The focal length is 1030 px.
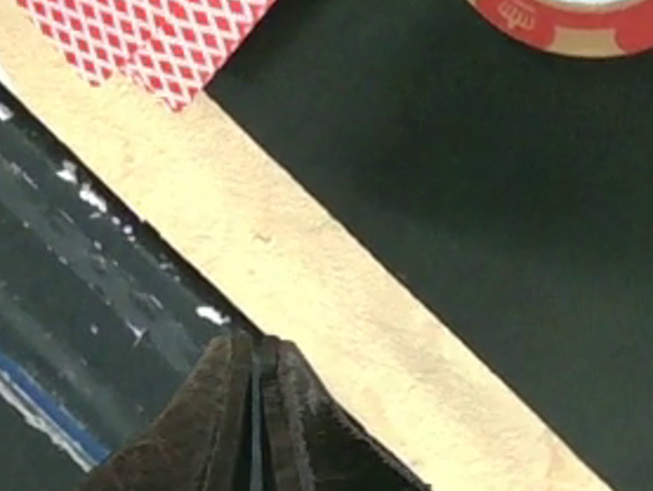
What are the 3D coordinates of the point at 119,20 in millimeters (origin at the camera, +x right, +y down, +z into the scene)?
(-33, -36, 160)

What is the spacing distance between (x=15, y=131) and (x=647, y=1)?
12.8 cm

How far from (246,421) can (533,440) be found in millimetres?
80

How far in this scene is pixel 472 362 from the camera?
0.602 feet

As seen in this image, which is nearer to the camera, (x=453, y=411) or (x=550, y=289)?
(x=550, y=289)

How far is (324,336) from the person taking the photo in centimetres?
19.6

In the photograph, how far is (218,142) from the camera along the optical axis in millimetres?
184

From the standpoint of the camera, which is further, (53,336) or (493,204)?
(53,336)

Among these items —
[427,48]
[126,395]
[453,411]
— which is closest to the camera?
[427,48]

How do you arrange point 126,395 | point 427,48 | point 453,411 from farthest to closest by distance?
point 126,395
point 453,411
point 427,48

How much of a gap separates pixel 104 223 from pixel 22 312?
4.1cm

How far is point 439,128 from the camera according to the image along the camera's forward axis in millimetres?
163

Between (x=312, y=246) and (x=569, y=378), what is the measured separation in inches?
1.97

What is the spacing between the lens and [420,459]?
0.201 meters

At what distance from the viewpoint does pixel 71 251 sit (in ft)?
0.695

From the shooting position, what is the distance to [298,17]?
6.46 inches

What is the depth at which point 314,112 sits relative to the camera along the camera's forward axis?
172mm

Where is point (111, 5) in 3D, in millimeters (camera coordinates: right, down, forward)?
(-34, -38, 159)

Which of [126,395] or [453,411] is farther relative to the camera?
[126,395]

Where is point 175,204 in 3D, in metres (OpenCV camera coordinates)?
(-0.029, -0.008, 0.196)

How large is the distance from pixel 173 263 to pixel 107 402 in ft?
0.151

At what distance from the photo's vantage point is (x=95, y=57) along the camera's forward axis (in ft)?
0.546
